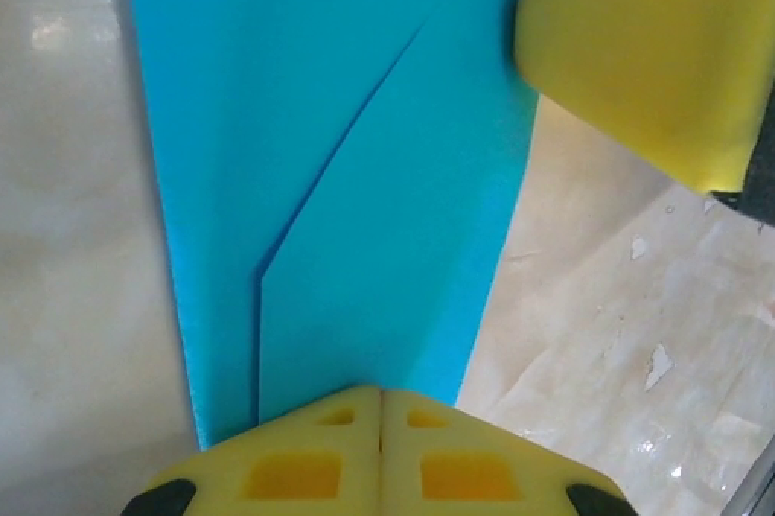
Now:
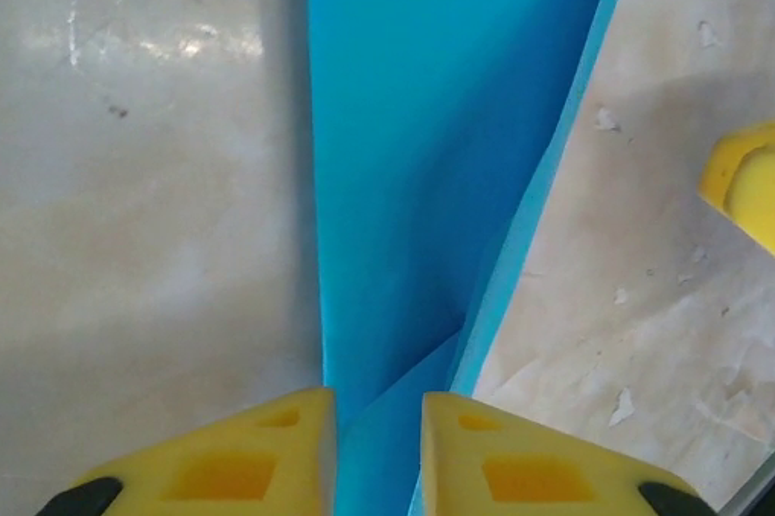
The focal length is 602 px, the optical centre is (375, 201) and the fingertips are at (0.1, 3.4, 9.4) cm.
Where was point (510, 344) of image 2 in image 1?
[509, 343]
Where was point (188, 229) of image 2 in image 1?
out of view
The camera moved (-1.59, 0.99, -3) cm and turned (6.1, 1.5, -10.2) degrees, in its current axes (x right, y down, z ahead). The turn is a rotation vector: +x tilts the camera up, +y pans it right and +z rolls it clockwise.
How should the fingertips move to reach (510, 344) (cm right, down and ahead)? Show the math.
Match in image 1: (509, 343)
Lens distortion: small
With the camera's turn undone = (509, 343) rotated by (-6.1, -1.5, 10.2) degrees = (463, 432)
Parallax in y = 432 - 344 = 88 px
Pixels from centre = 432 - 201 = 231 px
Depth = (focal length * move down - pixels from centre * move ahead) / parallax = (602 * 0.99 - 231 * (-3)) / 88 = (595.98 - (-693)) / 88 = 1288.98 / 88 = 14.6 cm
Right of the camera = (x - centre x) * depth / focal length = (510 - 375) * 14.6 / 602 = 3.3 cm
Down from the camera = (y - centre y) * depth / focal length = (344 - 201) * 14.6 / 602 = 3.5 cm
Offset = (right, down, depth) - fingertips = (3.3, 3.5, 14.6) - (0.1, 3.4, 9.4) = (3.2, 0.1, 5.2) cm
If I closed now, would that point be between the fingertips? no
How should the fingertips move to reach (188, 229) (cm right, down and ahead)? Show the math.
Match in image 1: out of view, so can't triangulate
Depth by eye ≈ 8.7 cm
Right of the camera = (x - centre x) * depth / focal length = (188 - 375) * 8.7 / 602 = -2.7 cm
Down from the camera = (y - centre y) * depth / focal length = (229 - 201) * 8.7 / 602 = 0.4 cm
Offset = (right, down, depth) - fingertips = (-2.7, 0.4, 8.7) - (0.1, 3.4, 9.4) = (-2.8, -3.0, -0.7) cm
If I closed now, would that point be between the fingertips? no
